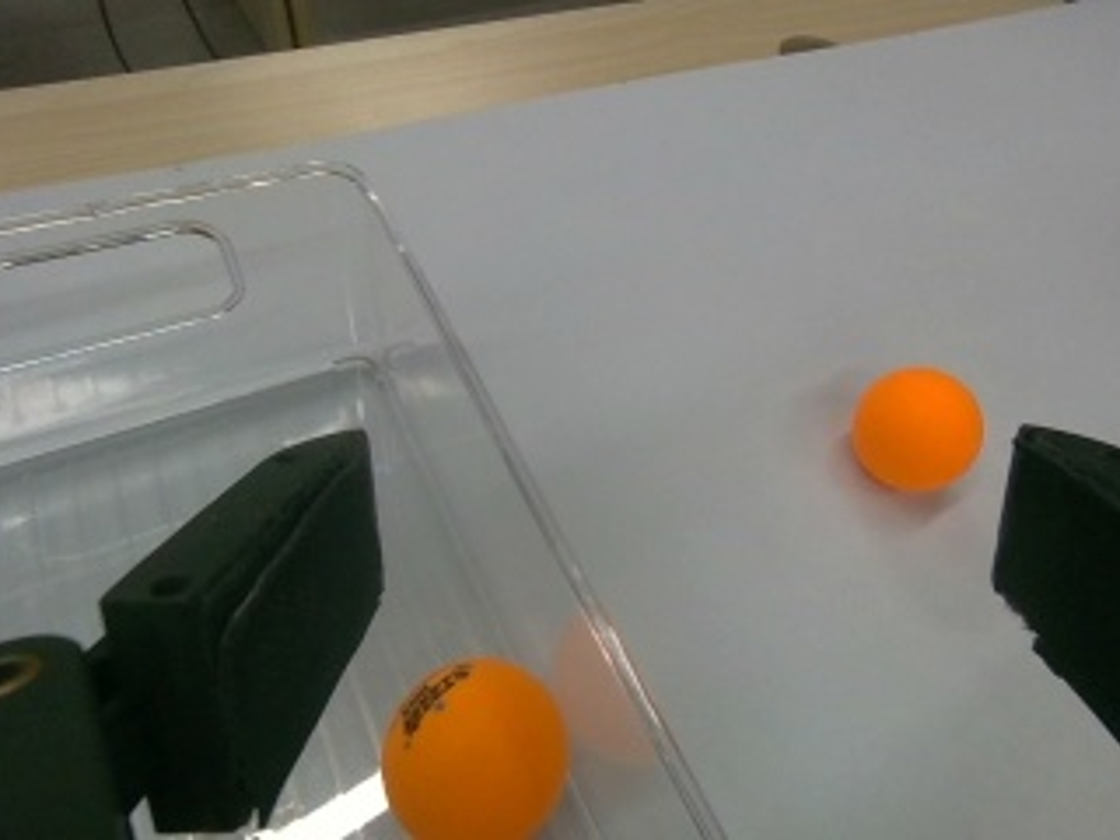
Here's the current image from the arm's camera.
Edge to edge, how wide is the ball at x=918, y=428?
About 0.039 m.

